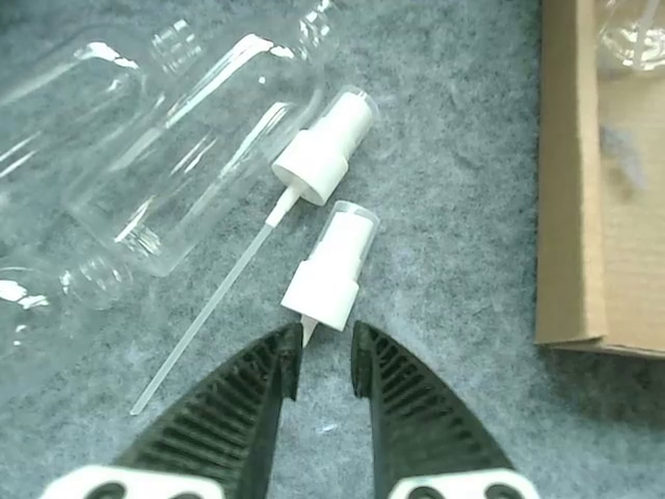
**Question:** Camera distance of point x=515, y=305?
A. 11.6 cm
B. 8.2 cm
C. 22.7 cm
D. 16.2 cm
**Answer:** D

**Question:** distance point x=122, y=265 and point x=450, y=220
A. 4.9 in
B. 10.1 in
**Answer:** A

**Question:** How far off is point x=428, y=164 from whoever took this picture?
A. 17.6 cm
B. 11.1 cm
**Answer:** A

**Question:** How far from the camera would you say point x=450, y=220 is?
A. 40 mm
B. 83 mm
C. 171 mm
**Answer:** C

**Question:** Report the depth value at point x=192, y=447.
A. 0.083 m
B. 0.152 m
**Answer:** A

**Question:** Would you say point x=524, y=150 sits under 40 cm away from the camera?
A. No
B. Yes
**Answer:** B

